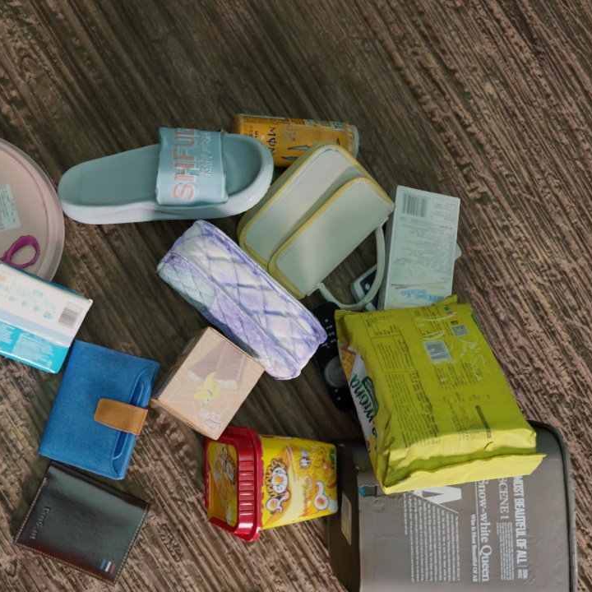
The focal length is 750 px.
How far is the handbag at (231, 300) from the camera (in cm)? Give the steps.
Edge pixels: (176, 240), (308, 362)
Physical size ≈ 19.6 cm
Apparent size = √((308 - 176)² + (362 - 240)²) = 180 px
Depth = focal length × physical size / apparent size = 750 × 19.6 / 180 = 81.7 cm
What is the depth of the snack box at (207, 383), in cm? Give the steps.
Edge pixels: (234, 343), (180, 421)
Physical size ≈ 10.4 cm
Apparent size = √((234 - 180)² + (421 - 343)²) = 95 px
Depth = focal length × physical size / apparent size = 750 × 10.4 / 95 = 82.1 cm
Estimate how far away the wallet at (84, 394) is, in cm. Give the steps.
Edge pixels: (116, 350), (79, 468)
Physical size ≈ 13.4 cm
Apparent size = √((116 - 79)² + (468 - 350)²) = 124 px
Depth = focal length × physical size / apparent size = 750 × 13.4 / 124 = 81.0 cm
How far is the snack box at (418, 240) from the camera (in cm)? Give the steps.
Edge pixels: (429, 191), (413, 307)
Physical size ≈ 14.0 cm
Apparent size = √((429 - 413)² + (307 - 191)²) = 117 px
Depth = focal length × physical size / apparent size = 750 × 14.0 / 117 = 89.7 cm
